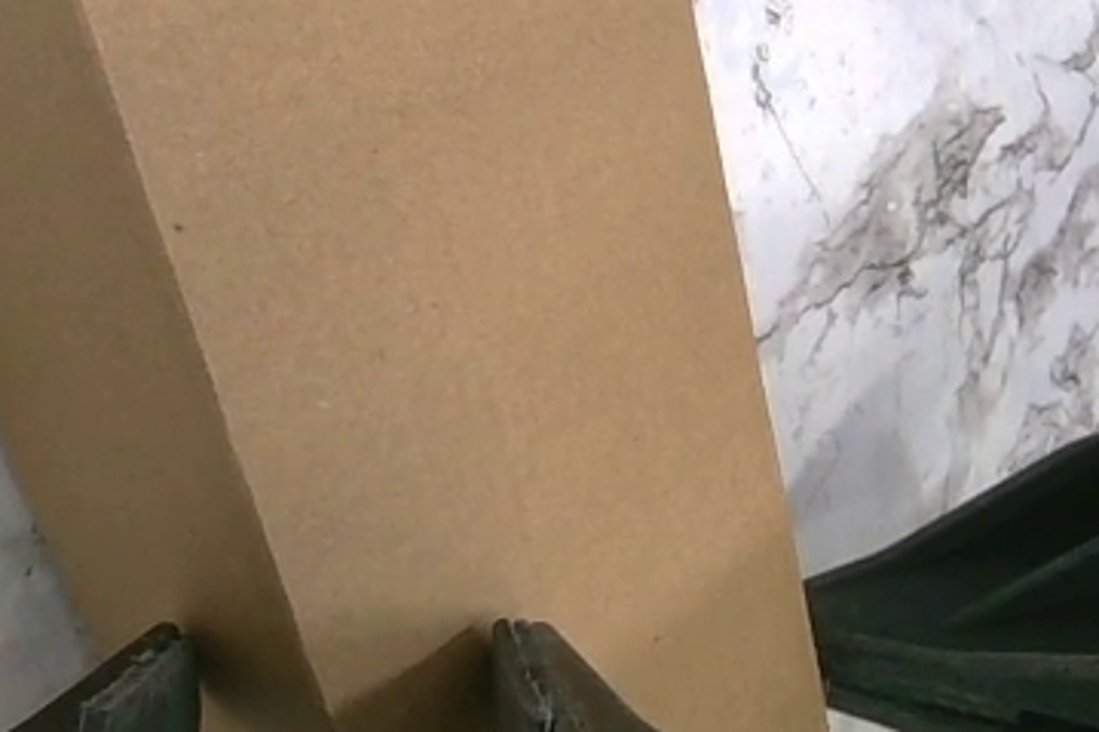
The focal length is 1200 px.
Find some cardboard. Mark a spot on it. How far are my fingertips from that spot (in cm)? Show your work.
Where the fingertips would meet: pixel (341, 649), depth ~ 14.9 cm
Cardboard: pixel (277, 68), depth ~ 12.3 cm
Forward = object depth - fingertip depth = 12.3 - 14.9 = -2.6 cm
Right of the fingertips ~ -0.5 cm
Down from the fingertips ~ -6.3 cm
Straight-line distance = sqrt(forward**2 + right**2 + down**2) = sqrt((-2.6)**2 + (-0.5)**2 + (-6.3)**2) = 6.8 cm
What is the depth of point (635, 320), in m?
0.160
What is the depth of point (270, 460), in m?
0.126
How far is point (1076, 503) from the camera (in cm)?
22.3
